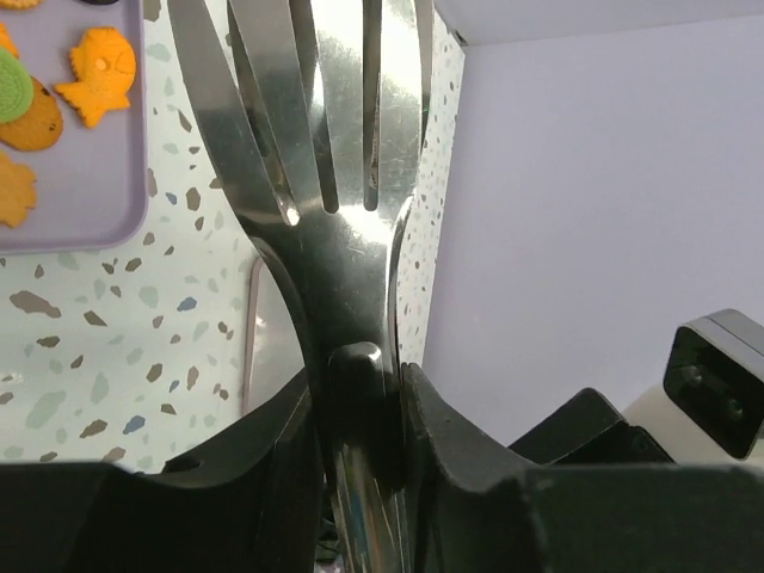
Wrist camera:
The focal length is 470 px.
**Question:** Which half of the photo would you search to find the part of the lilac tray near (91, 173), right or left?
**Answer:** left

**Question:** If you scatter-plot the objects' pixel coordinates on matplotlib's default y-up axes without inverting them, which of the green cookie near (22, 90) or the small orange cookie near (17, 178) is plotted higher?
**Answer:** the small orange cookie

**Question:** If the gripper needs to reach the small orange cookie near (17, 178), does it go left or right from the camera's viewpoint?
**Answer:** left

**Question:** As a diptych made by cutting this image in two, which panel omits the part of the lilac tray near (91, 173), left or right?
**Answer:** right

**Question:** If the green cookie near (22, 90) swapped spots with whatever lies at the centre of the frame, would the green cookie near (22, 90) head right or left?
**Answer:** right

